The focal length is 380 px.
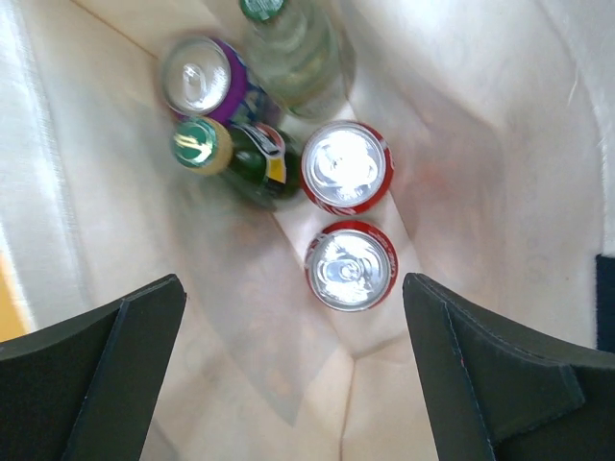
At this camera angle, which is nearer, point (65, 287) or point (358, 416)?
point (65, 287)

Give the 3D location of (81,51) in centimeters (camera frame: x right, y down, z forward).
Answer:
(-11.2, -9.0, 18.1)

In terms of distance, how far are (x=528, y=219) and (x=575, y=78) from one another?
0.236 ft

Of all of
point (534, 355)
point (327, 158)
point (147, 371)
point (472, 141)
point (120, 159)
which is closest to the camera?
point (534, 355)

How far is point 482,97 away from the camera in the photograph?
0.19 metres

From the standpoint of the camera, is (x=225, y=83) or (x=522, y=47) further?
(x=225, y=83)

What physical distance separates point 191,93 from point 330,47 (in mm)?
100

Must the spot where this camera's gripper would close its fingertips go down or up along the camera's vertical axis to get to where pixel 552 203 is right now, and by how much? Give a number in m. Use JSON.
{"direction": "up", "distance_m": 0.033}

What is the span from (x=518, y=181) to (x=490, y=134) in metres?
0.03

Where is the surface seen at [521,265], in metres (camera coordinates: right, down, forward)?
(0.114, 0.016, 0.203)

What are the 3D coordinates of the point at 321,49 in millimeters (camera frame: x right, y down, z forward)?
(7, -120, 242)

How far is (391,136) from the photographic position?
1.060 feet

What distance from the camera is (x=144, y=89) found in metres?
0.25

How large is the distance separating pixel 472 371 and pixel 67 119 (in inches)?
7.15

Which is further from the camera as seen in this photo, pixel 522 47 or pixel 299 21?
pixel 299 21

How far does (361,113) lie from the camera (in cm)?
34.6

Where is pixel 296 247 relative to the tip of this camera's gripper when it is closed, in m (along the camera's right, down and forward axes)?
(-0.007, -0.007, 0.219)

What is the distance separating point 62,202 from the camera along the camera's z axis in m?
0.15

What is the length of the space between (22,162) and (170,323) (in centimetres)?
8.2

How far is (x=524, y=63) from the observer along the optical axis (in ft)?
0.53

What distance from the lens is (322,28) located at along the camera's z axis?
235mm

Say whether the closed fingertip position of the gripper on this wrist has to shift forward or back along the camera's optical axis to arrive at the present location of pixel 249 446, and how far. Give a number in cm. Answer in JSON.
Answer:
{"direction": "forward", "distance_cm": 4.3}

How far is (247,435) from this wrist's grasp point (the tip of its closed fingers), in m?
0.10

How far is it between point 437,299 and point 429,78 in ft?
0.48

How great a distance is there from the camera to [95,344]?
0.287ft

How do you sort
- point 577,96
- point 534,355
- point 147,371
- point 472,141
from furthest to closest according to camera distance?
point 472,141
point 577,96
point 147,371
point 534,355

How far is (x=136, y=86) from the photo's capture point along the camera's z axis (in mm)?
236
